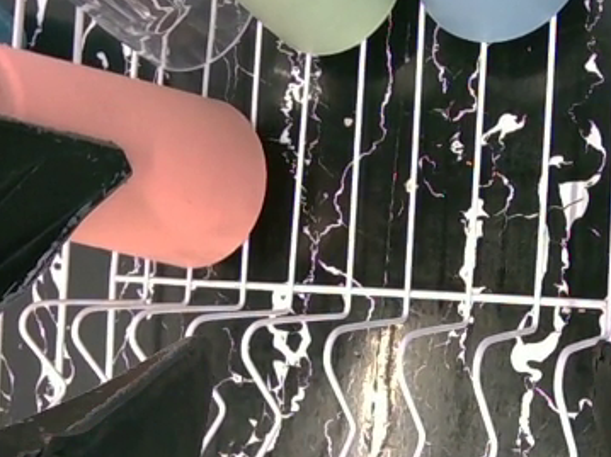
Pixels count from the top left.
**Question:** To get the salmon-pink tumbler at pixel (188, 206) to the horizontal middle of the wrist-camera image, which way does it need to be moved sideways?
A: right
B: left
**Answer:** A

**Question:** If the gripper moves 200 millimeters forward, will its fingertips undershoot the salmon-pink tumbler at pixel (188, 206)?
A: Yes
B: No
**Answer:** B

